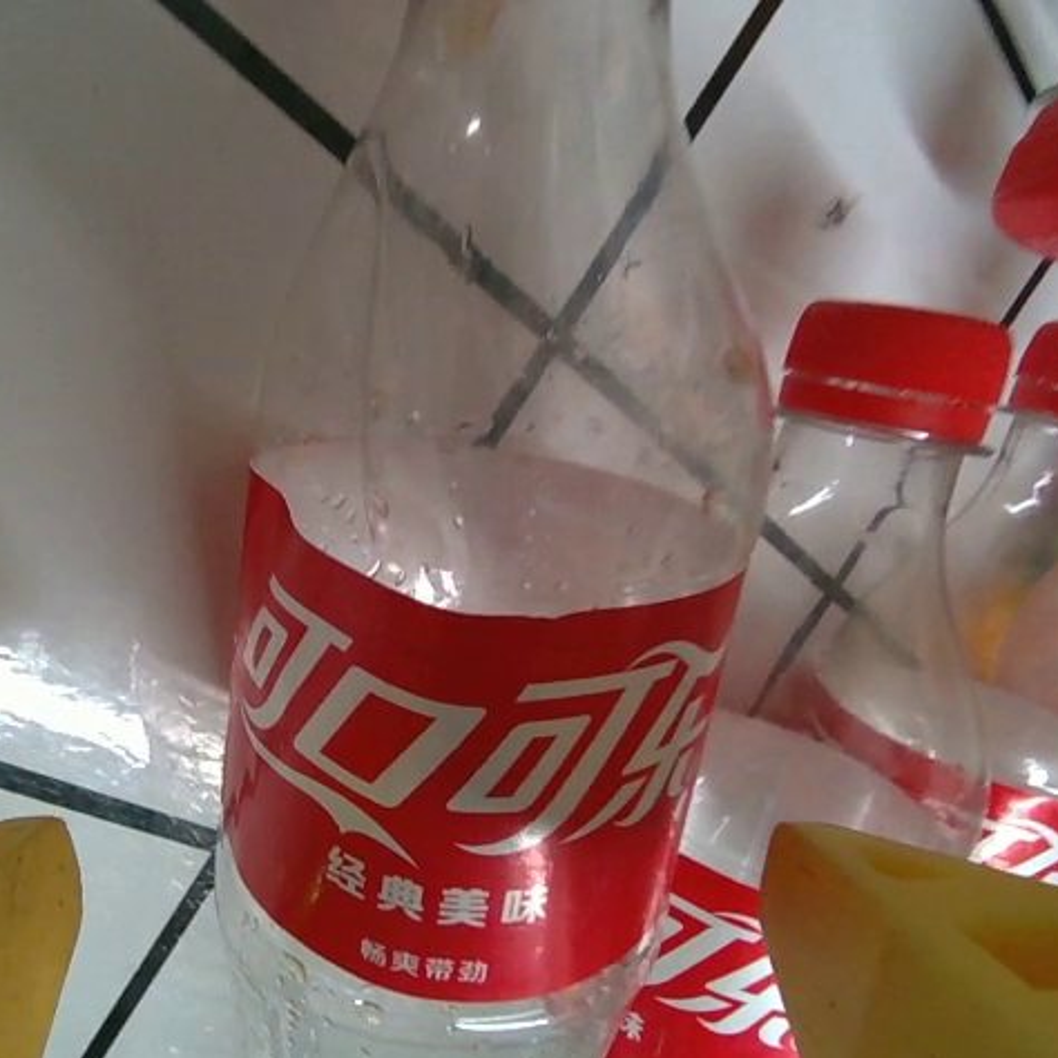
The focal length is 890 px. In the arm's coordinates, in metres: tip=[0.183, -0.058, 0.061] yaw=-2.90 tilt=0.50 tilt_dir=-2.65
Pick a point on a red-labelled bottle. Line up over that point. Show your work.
Red-labelled bottle: at (1043, 735)
Where the gripper would land: (419, 862)
Gap right in the picture ≈ 0.130 m
Gap up in the picture ≈ -0.024 m, after correcting for the viewing angle (in raw pixels, the point is above the landing spot)
Picture right, in the arm's axes = (cos(yaw), sin(yaw)) = (cos(-2.90), sin(-2.90)) = (-0.971, -0.239)
Picture up, in the arm's axes = (-sin(yaw), cos(yaw)) = (0.239, -0.971)
Move = gap right · picture right + gap up · picture up = 0.130 · (-0.971, -0.239) + (-0.024) · (0.239, -0.971) = (-0.132, -0.008) m
New position = tip + move = (0.183, -0.058) + (-0.132, -0.008) = (0.051, -0.066) m
Length of the move = √((-0.132)² + (-0.008)²) = 0.132 m
Lined up before the move (within 0.02 m)? 0.132 ≥ 0.02, so no
